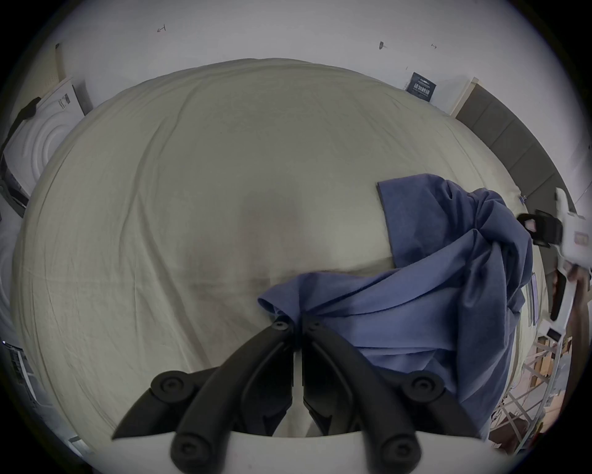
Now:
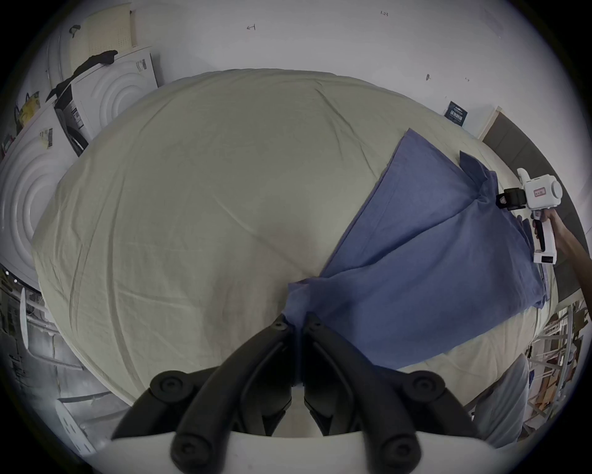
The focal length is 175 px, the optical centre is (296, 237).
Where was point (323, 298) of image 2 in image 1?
moved
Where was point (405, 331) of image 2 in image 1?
moved
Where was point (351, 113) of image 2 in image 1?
[190, 130]
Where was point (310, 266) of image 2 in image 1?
moved
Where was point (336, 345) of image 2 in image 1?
on the gripper
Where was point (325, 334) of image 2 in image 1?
on the gripper
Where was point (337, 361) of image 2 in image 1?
on the gripper
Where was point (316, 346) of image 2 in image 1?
on the gripper
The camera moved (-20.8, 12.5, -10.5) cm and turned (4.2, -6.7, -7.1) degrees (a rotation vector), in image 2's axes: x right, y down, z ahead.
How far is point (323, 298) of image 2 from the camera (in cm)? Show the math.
In image 1: it moved, so can't triangulate
Depth by eye ≈ 12.5 cm
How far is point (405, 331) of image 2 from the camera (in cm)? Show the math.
In image 1: it moved, so can't triangulate
Depth by eye ≈ 11.9 cm
